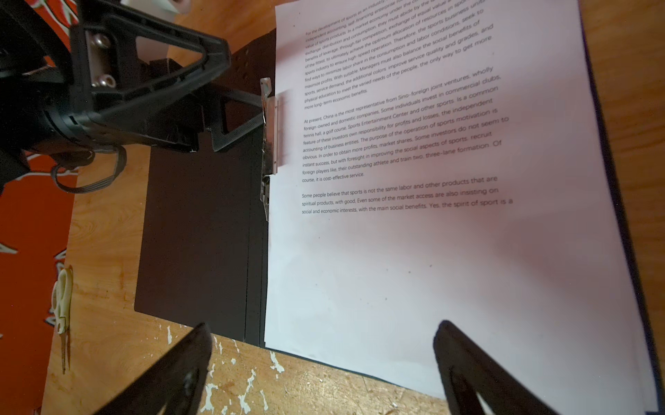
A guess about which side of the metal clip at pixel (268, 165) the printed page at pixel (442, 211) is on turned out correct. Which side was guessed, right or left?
right
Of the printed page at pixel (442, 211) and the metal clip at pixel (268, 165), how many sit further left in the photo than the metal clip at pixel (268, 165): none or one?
none
